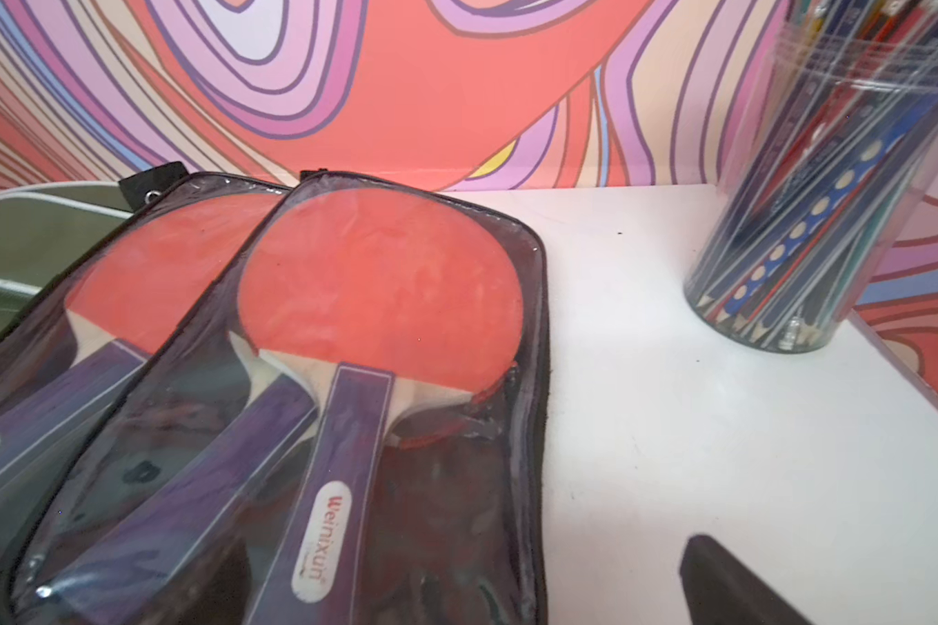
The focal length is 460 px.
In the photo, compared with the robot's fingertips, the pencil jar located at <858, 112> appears higher.
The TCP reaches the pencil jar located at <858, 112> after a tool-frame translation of 16.9 cm right, 6.5 cm up and 14.9 cm forward.
